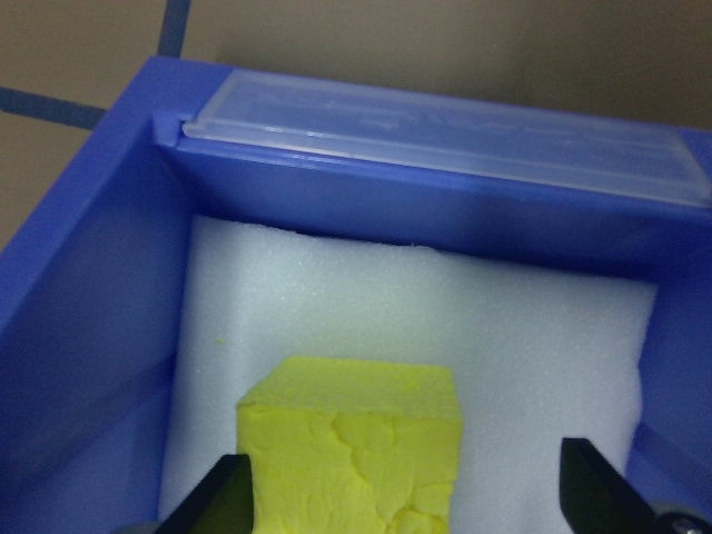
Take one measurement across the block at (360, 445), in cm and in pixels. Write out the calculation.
Real size ≈ 5.7 cm
Edge pixels: (238, 445), (460, 445)
Apparent size = 460 - 238 = 222 px
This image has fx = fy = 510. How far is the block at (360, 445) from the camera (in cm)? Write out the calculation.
Distance = focal length × real size / apparent size = 510 × 5.7 / 222 = 13.1 cm
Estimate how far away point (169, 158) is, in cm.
15.9
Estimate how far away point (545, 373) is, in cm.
18.9
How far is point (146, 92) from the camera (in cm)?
16.0
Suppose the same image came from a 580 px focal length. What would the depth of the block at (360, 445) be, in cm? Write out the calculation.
Distance = focal length × real size / apparent size = 580 × 5.7 / 222 = 14.9 cm
